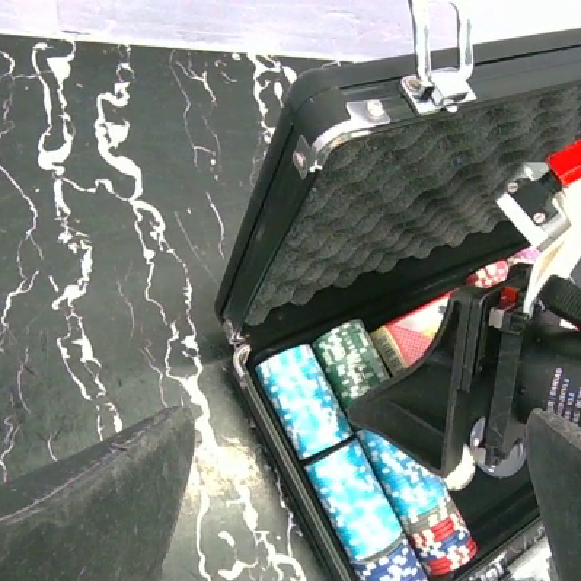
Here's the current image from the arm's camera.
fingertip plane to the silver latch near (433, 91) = 116 mm
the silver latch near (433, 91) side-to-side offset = 25 mm right
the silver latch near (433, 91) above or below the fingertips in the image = above
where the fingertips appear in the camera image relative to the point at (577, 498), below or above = above
